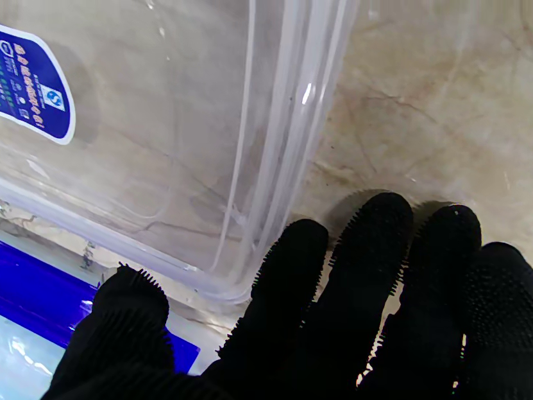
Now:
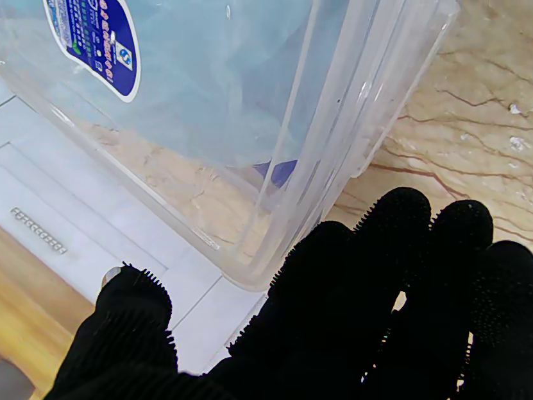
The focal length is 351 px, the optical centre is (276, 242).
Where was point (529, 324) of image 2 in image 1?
on the gripper
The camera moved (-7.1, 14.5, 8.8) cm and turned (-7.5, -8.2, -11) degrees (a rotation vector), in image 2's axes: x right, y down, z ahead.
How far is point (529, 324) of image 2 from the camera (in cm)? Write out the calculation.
Same point in image 1: it moves with the camera, so can't triangulate
Depth by eye: about 8.9 cm
